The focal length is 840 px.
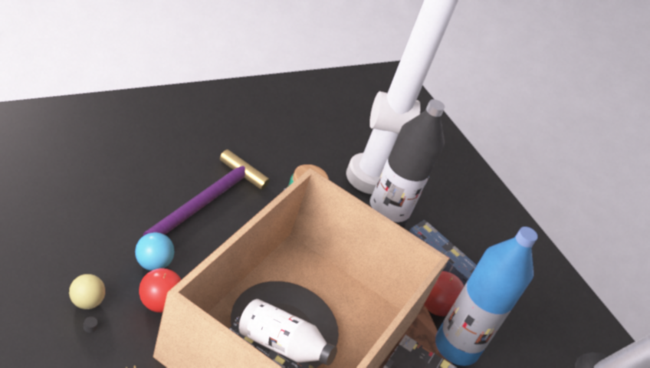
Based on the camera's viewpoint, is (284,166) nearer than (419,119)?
No

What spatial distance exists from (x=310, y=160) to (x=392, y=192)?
0.811 feet

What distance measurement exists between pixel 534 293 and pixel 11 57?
191.8 centimetres

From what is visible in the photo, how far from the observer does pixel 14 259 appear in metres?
1.429

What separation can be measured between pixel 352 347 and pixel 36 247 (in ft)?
1.902

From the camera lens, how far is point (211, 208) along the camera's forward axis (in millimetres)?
1638

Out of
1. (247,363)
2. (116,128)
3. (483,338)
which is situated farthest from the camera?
(116,128)

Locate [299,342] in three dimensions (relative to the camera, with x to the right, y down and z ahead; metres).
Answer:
(-0.037, 0.231, 1.225)

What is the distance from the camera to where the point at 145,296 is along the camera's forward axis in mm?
1395

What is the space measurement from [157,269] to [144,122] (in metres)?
0.447

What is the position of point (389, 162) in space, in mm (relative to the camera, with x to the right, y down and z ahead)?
(125, -42, 1625)

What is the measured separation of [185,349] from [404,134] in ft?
1.878

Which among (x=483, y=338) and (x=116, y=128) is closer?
(x=483, y=338)

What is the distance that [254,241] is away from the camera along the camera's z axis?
1.452 metres

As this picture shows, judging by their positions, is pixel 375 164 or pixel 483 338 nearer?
pixel 483 338

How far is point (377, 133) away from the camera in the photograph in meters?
1.713

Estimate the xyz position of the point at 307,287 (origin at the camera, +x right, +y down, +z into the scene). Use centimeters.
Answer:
(-3.2, 19.2, 155.4)

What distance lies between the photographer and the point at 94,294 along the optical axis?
4.483 feet

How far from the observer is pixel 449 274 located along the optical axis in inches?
61.91

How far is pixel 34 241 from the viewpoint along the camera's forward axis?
4.816 ft

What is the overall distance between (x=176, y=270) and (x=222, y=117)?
1.480ft

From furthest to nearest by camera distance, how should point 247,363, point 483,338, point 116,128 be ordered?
point 116,128 > point 483,338 > point 247,363

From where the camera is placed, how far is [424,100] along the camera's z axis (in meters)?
2.095
